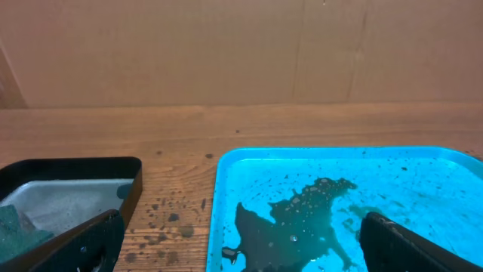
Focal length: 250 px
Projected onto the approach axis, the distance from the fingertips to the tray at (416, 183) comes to 9 inches.
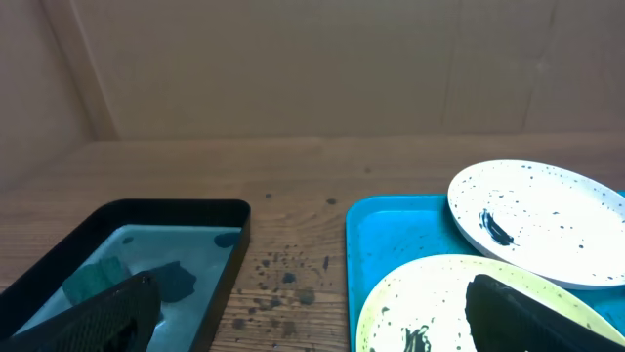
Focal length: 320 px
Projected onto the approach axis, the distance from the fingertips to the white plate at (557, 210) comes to 9 inches.
